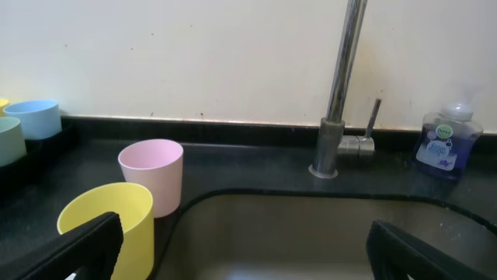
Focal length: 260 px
in the image, relative to the faucet, is the soap bottle left or right?
[A] left [B] right
=> B
Left or right: which way does the yellow cup at column 123, row 198 travel to reach the soap bottle in this shot?
[A] left [B] right
=> B
Horizontal direction for moving the pink cup at column 151, row 159 to the faucet? (left/right)
[A] right [B] left
=> A
Camera-relative depth: does the faucet move closer or farther to get to the yellow cup at column 123, row 198?
[A] farther [B] closer
=> B
Moving the yellow cup at column 123, row 198 toward the faucet: up or down, as seen in the picture?
[A] down [B] up
=> B
From where the camera sits, is the soap bottle farther or closer than the yellow cup at column 123, row 198?
[A] farther [B] closer
=> A
